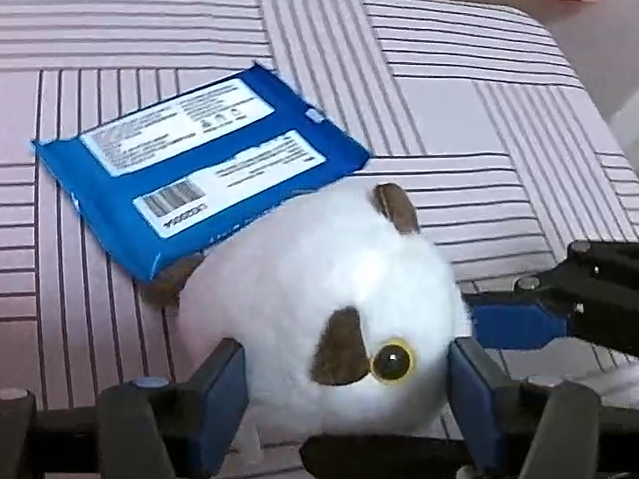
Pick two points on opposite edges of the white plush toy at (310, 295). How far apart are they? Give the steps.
Physical size: about 6.2 cm
Edges: (263, 216), (393, 432)
Apparent size = sqrt((393 - 263)^2 + (432 - 216)^2) = 252 px
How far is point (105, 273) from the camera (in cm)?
25.9
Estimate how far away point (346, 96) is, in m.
0.36
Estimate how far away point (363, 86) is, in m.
0.37
